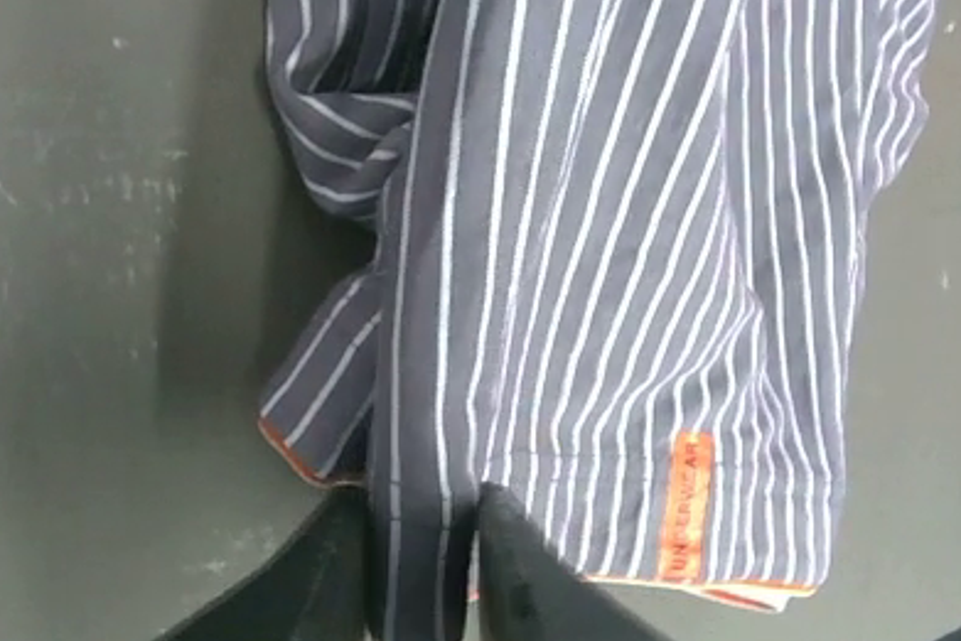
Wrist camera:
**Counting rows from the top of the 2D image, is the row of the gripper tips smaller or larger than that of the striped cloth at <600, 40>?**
Larger.

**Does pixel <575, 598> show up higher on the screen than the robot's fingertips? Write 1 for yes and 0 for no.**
0.

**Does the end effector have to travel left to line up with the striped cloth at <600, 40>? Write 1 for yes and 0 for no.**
0

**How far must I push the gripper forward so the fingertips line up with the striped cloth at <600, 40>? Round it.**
5 cm.

